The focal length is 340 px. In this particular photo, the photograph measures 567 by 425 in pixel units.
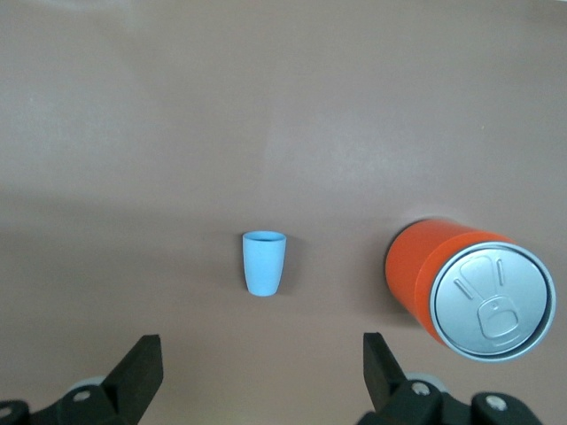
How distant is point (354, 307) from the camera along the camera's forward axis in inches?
26.15

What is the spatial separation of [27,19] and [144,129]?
297mm

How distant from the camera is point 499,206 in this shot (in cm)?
63.4

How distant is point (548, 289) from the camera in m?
0.46

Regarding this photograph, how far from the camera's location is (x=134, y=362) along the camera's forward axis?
0.12 m

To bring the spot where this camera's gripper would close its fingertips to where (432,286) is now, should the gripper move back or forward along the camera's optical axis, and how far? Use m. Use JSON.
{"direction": "forward", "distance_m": 0.293}

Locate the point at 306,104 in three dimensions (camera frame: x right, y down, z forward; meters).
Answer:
(0.038, -0.201, 0.632)

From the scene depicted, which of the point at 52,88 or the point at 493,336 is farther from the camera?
the point at 52,88

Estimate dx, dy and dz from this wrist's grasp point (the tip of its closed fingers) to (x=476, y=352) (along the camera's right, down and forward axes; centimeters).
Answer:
(27.2, 13.1, 30.3)

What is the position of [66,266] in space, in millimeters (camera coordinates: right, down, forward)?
(-440, 106, 680)

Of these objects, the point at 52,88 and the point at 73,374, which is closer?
the point at 52,88

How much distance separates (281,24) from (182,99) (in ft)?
0.74

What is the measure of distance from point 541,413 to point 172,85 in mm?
952

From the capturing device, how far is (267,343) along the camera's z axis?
67.8 cm

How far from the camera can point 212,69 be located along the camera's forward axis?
0.63 meters

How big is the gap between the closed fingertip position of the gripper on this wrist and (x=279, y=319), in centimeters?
53.0

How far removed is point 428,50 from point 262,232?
0.45 meters

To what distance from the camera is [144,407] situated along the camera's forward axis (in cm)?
14.7

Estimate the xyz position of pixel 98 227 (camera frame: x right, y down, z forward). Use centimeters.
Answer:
(-36.7, 2.6, 67.0)

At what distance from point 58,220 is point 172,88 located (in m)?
0.34

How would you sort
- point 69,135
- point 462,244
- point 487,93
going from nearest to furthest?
point 462,244
point 487,93
point 69,135

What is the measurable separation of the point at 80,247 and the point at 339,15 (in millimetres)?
663

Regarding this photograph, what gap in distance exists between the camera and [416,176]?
635 mm

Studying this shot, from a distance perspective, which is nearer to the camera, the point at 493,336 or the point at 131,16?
the point at 493,336

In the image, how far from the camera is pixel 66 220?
671 millimetres

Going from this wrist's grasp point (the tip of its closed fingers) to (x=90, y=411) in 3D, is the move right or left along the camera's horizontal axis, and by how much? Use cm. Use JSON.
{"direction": "left", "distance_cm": 4.5}

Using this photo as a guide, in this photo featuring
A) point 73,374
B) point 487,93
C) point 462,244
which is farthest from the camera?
point 73,374
